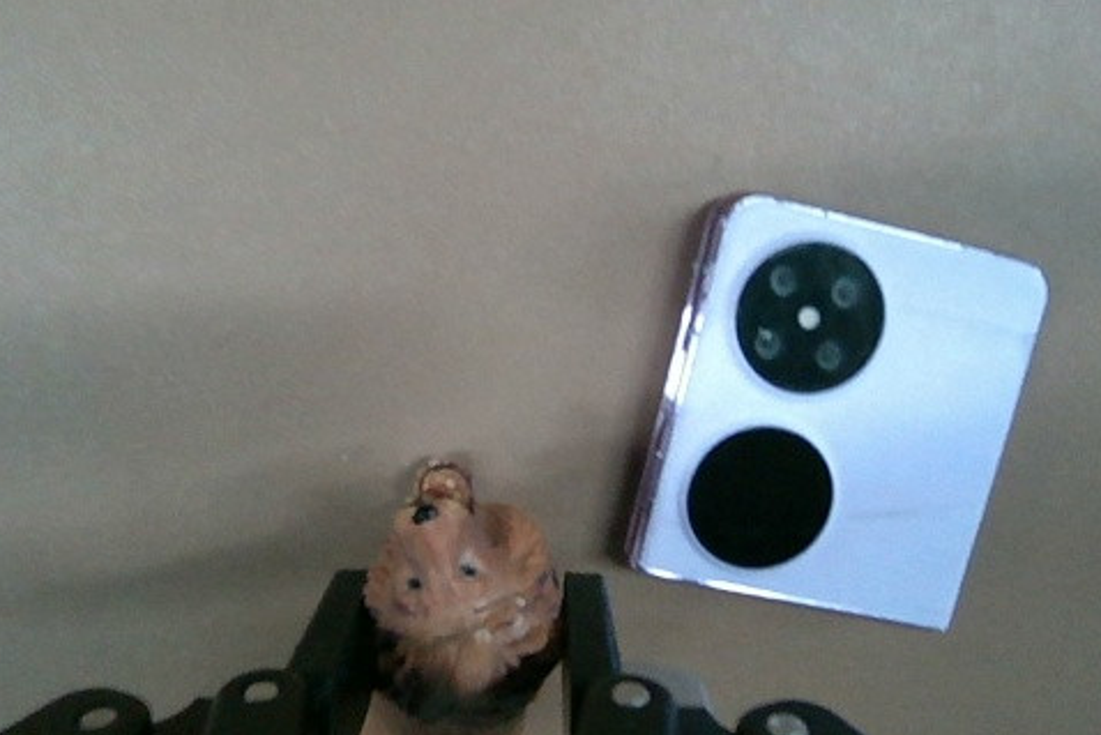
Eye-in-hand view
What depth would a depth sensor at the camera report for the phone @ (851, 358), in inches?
About 7.3 in from the camera.
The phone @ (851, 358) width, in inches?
I'd estimate 2.9 in.
